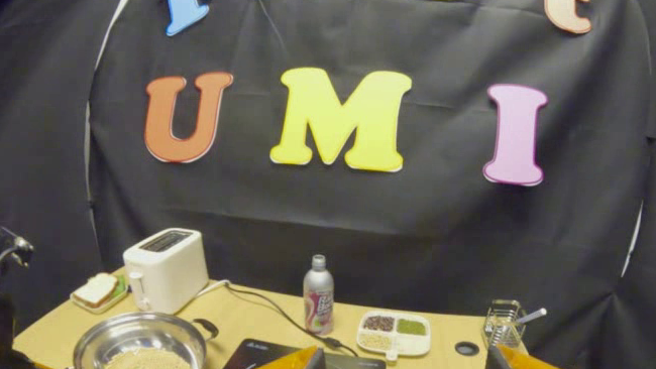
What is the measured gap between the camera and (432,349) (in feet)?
1.922

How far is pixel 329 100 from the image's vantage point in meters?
0.891

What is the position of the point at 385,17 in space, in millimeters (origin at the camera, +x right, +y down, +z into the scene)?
(132, -569, 851)

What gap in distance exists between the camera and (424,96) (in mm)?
832

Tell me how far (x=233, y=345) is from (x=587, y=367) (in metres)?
1.083

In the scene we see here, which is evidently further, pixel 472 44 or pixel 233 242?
pixel 233 242

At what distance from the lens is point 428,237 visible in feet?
2.753

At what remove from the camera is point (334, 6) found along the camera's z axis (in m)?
0.882

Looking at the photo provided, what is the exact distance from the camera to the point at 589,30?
25.92 inches

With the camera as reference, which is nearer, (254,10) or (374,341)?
(374,341)

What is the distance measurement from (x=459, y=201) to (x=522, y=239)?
0.217 m

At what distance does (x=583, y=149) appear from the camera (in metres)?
0.687

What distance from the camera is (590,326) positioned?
680mm

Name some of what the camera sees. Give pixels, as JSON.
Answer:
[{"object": "pot", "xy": [102, 350]}]

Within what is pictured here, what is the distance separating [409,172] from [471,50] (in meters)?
0.439

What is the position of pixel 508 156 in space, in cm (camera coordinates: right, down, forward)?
(45.5, -9.4, 75.4)

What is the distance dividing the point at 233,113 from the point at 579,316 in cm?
127.7

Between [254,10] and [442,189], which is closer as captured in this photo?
[442,189]
